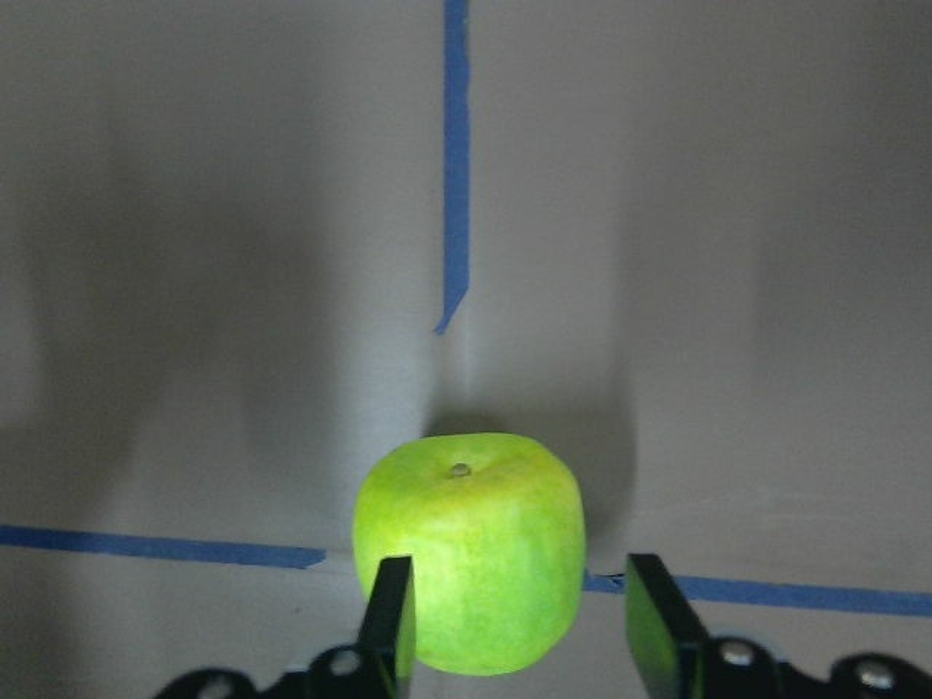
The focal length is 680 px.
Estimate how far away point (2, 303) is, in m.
0.29
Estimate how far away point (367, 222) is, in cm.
26.4
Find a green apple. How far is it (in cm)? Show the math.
Position in the image: (484, 508)
Edge pixels: (354, 554), (584, 554)
Size in the image = 584 − 354 = 230 px
Physical size ≈ 7.8 cm
Distance from the camera = focal length × physical size / size in the image = 680 × 7.8 / 230 = 23.1 cm
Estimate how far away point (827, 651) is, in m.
0.26
